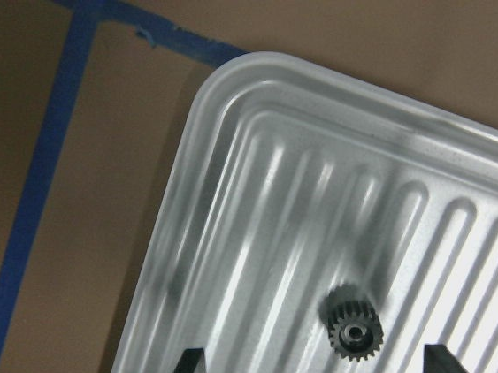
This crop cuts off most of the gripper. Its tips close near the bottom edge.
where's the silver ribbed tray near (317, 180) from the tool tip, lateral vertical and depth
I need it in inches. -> 0.1 right; 2.7 up; 0.3 forward
